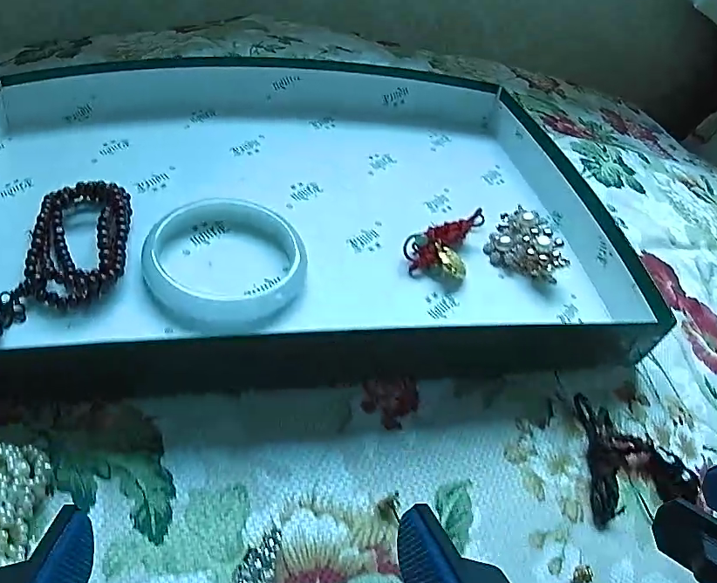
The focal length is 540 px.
> How far into the scene is the shallow green box near (265,362), counting from the camera?
17.4 cm or so.
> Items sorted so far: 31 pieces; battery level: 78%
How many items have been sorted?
31 pieces
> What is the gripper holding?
Nothing
> Range to the point near (583,573)?
The camera is 16.6 cm from the point near (583,573).
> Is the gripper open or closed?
The gripper is open.
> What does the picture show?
A shallow box with a few pieces of jewelry in it sits on a floral cloth, with more jewelry lying on the cloth in front of it.
